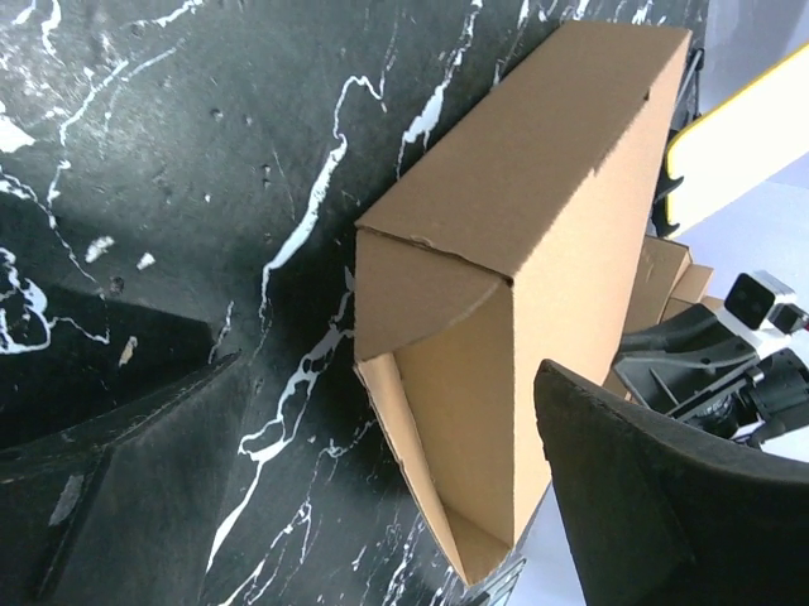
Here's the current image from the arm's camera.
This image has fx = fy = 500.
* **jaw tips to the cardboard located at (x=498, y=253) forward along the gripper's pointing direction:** 0.027 m
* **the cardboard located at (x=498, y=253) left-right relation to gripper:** Right
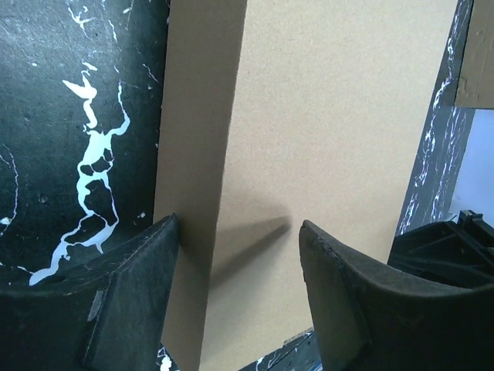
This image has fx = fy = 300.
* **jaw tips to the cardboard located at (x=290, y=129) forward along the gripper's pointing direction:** 0.022 m
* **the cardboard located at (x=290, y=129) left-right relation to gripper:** Right
